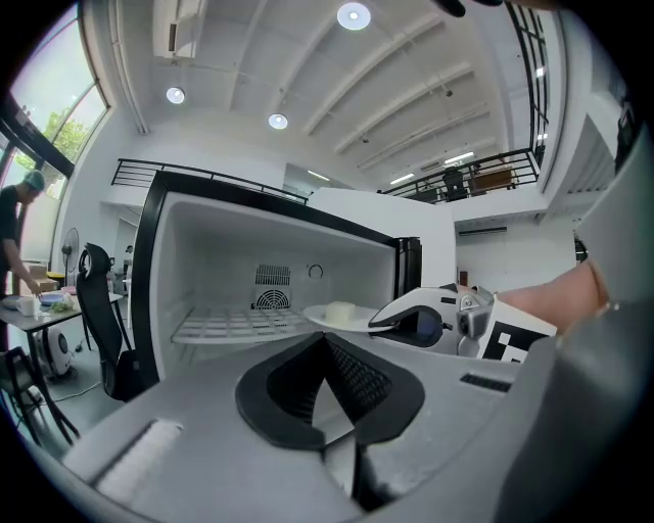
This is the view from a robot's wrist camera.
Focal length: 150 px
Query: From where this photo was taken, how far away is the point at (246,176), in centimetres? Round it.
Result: 357 centimetres.
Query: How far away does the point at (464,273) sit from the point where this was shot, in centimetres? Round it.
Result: 270 centimetres.
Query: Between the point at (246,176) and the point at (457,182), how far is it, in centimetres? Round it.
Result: 520 centimetres.
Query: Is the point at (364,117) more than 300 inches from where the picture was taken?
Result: Nope.
